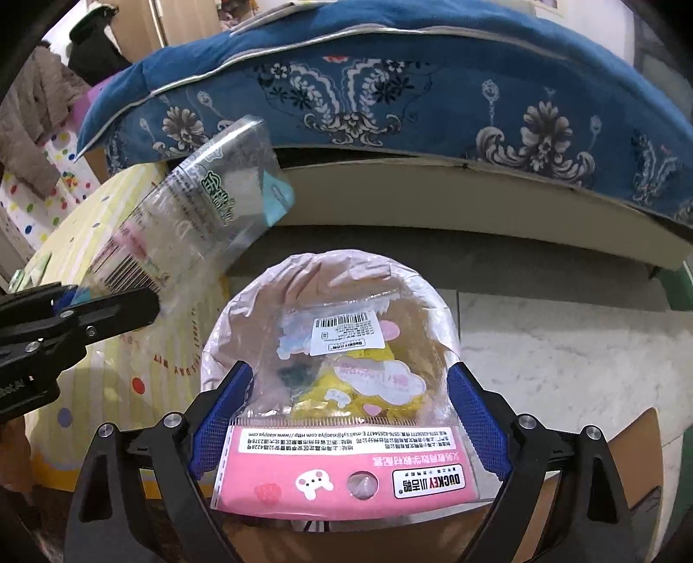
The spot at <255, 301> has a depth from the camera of 31cm.
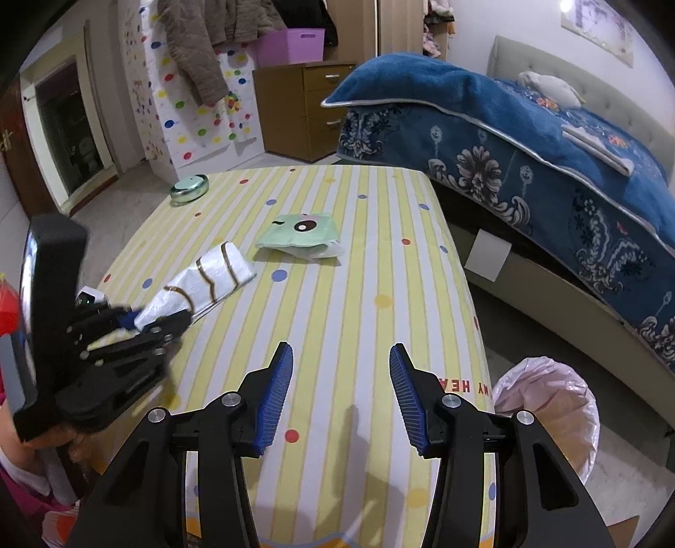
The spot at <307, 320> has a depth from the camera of 21cm.
